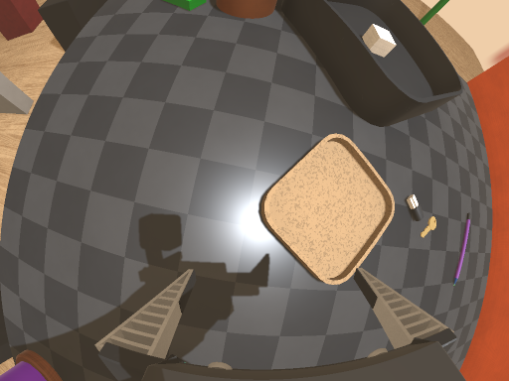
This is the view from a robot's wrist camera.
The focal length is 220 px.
Projected onto the approach axis, the distance from the fingertips to the key seen at (x=429, y=226) comes to 14 cm.
The sideways and vertical offset from the gripper's axis to the bin seen at (x=362, y=68) is 11 cm to the right and 15 cm up.
Distance from the claw tips to the pen seen at (x=462, y=248) is estimated at 39 cm.
The gripper's remaining advance to be level with the tray seen at (x=330, y=209) is 12 cm.
